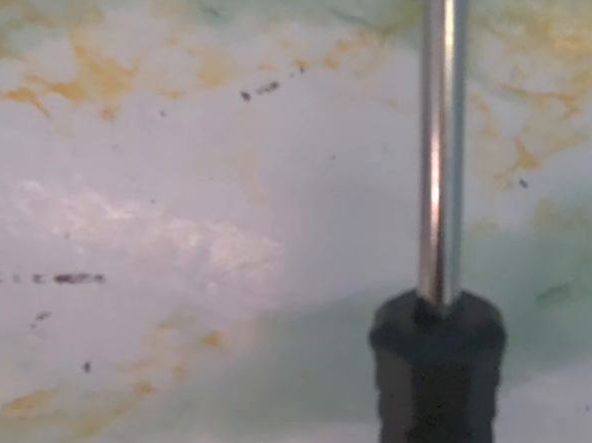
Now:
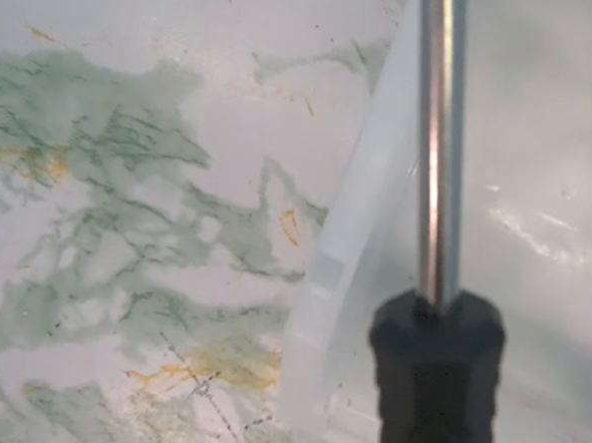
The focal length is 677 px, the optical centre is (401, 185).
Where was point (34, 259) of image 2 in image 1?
out of view
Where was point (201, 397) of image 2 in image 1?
out of view
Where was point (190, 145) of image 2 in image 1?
out of view
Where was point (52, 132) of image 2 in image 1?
out of view
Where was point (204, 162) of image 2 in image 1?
out of view
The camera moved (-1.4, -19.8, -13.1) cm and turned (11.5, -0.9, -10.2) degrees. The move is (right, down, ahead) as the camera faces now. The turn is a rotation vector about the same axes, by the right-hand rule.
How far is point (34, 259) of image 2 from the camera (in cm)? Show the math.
Same point in image 1: out of view, so can't triangulate
Depth ≈ 23.3 cm
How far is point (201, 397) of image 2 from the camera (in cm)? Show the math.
Same point in image 1: out of view, so can't triangulate
Depth ≈ 23.4 cm
